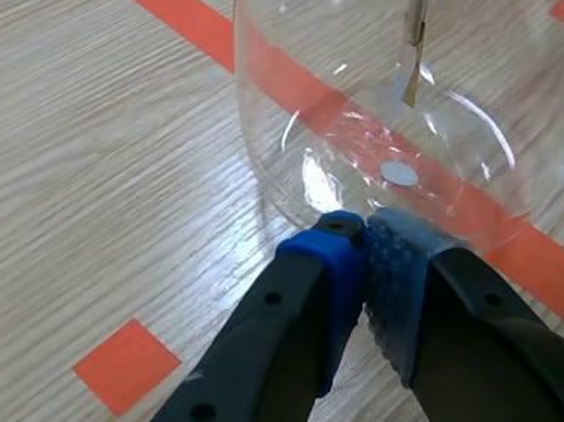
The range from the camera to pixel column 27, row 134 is 20.9 cm.
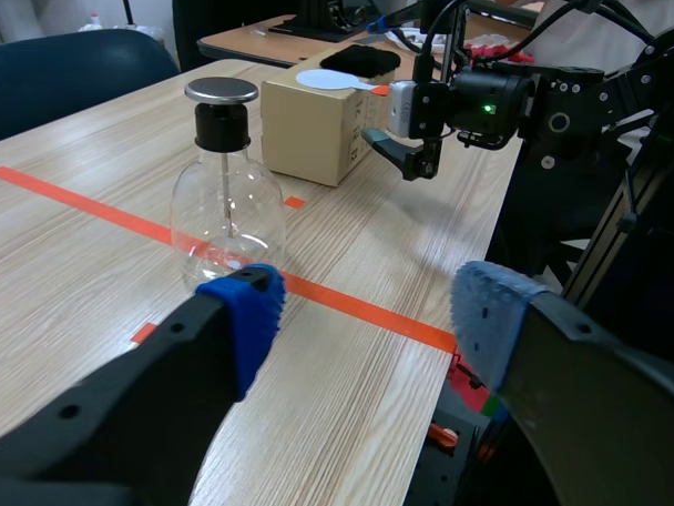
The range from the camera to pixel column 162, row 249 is 39.9 cm.
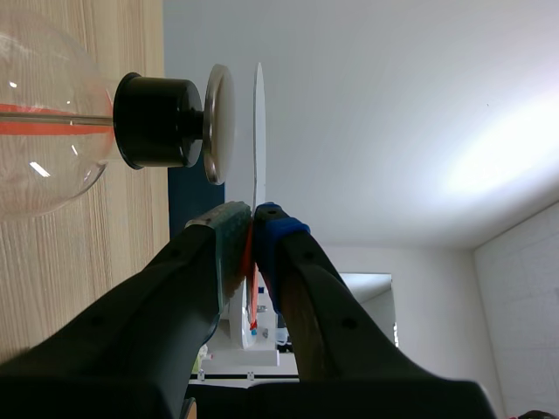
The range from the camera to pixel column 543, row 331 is 198.0 cm.
